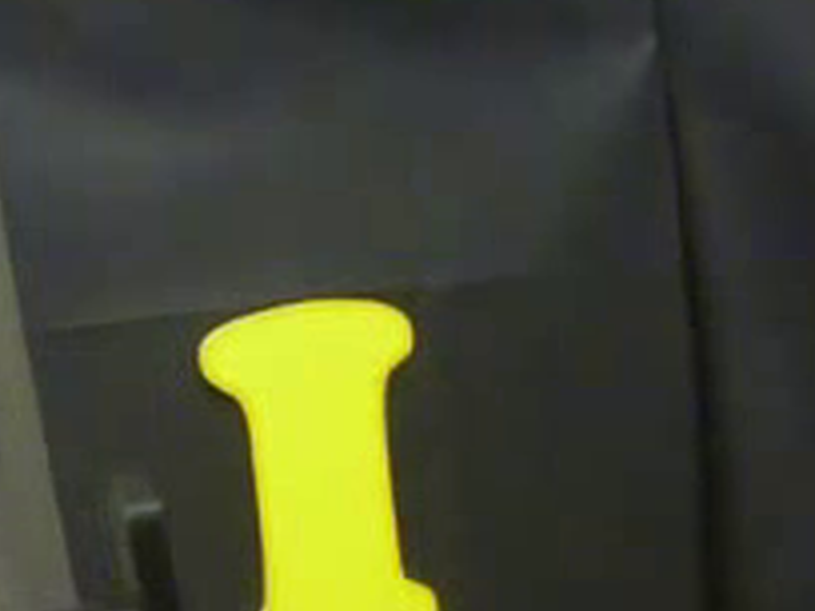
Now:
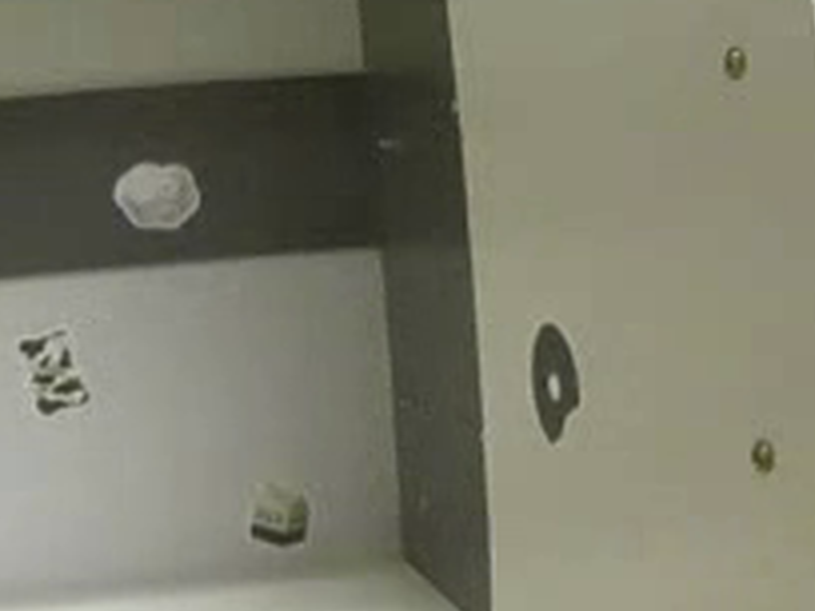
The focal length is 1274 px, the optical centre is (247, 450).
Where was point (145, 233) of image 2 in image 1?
out of view
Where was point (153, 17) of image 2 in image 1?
out of view
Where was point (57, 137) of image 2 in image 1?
out of view
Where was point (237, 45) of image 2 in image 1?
out of view
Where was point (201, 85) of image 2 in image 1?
out of view
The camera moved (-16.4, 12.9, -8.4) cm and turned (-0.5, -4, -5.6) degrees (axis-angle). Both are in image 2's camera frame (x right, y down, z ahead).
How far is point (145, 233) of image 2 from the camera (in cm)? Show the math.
Same point in image 1: out of view, so can't triangulate
Depth ~ 76.0 cm
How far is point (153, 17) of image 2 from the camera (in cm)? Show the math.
Same point in image 1: out of view, so can't triangulate
Depth ~ 73.9 cm
